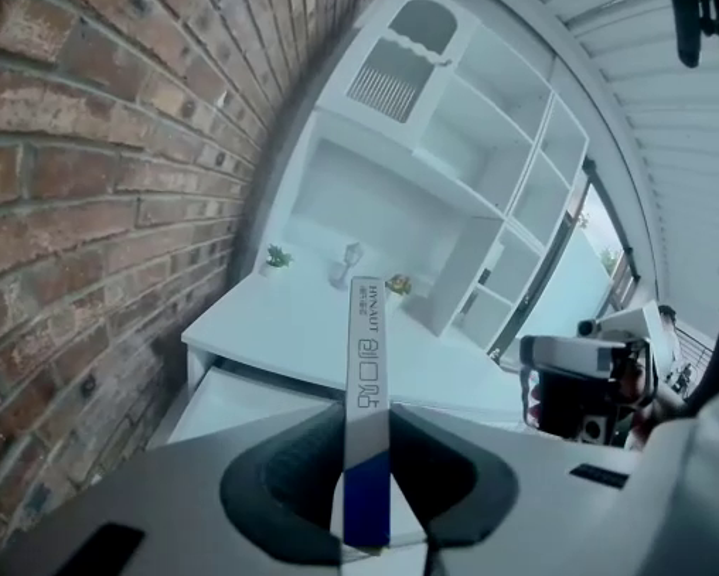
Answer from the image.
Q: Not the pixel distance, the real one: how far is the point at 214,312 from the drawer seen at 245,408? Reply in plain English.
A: Close to 0.228 metres.
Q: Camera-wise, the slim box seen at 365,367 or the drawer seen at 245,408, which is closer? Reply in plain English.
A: The slim box is the nearer one.
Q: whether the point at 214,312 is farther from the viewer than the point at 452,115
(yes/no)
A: No.
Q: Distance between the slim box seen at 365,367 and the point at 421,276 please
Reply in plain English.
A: About 0.966 metres apart.
